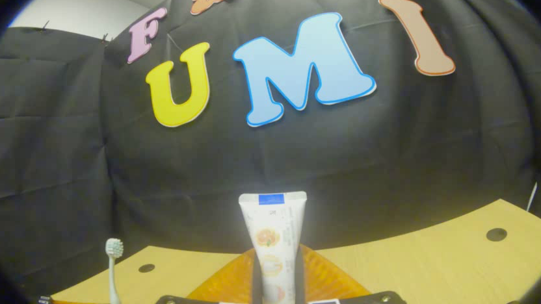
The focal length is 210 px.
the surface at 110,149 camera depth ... 83.8 cm
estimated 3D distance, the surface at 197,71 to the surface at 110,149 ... 65.9 cm
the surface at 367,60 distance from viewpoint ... 44.0 cm
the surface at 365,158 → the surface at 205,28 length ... 81.1 cm
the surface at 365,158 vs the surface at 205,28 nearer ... The surface at 365,158
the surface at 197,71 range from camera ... 68.2 cm
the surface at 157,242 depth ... 70.8 cm
